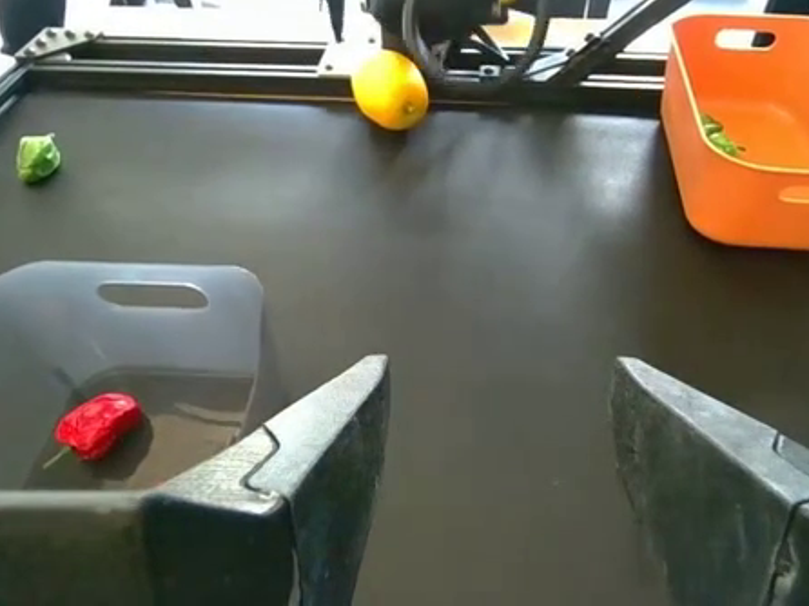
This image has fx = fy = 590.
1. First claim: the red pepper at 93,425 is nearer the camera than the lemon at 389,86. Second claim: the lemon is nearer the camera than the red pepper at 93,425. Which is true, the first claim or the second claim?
the first claim
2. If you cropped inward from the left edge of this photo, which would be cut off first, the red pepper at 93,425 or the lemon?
the red pepper
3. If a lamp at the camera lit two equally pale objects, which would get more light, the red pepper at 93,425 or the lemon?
the red pepper
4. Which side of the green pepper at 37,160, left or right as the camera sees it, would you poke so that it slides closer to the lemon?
left
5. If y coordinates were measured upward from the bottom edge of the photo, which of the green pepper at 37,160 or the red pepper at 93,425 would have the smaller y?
the red pepper
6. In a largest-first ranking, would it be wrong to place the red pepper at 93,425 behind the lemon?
no
